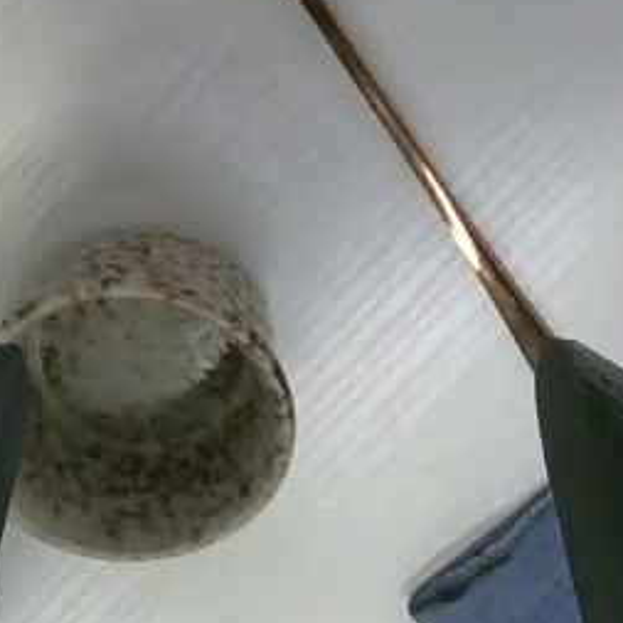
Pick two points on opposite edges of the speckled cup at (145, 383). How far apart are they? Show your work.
Physical size ≈ 7.6 cm
Edges: (133, 229), (160, 557)
Apparent size = sqrt((160 - 133)^2 + (557 - 229)^2) = 329 px
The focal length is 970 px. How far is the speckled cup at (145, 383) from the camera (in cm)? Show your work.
Distance from the camera = focal length * physical size / apparent size = 970 * 7.6 / 329 = 22.4 cm
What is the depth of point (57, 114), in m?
0.219
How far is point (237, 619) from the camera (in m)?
0.279
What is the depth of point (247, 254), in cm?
23.4
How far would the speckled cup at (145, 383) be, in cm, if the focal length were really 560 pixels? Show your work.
Distance from the camera = focal length * physical size / apparent size = 560 * 7.6 / 329 = 12.9 cm
